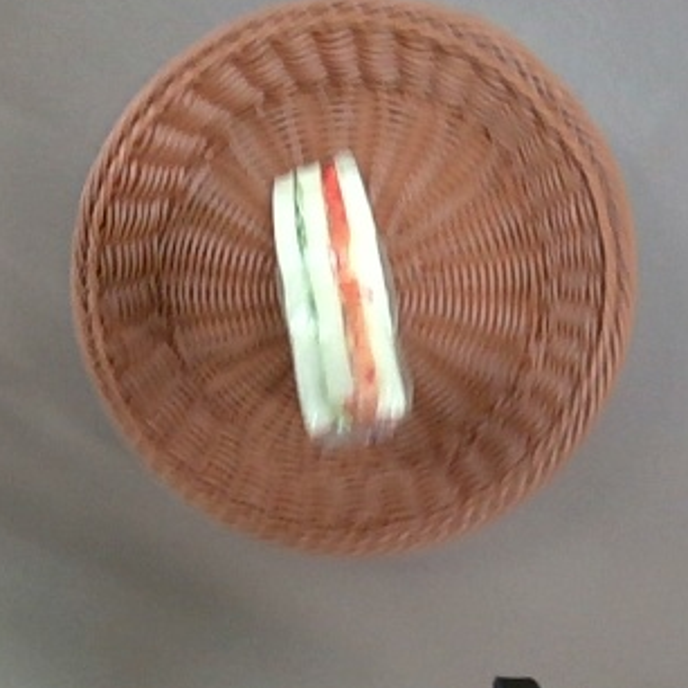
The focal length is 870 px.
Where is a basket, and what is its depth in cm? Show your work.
Position in the image: (493, 183)
Edge pixels: (73, 274), (632, 274)
Apparent size = 632 - 73 = 559 px
True size ≈ 29.0 cm
Distance = focal length × true size / apparent size = 870 × 29.0 / 559 = 45.1 cm
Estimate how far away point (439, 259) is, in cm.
48.3
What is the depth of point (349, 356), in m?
0.404
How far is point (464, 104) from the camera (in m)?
0.455
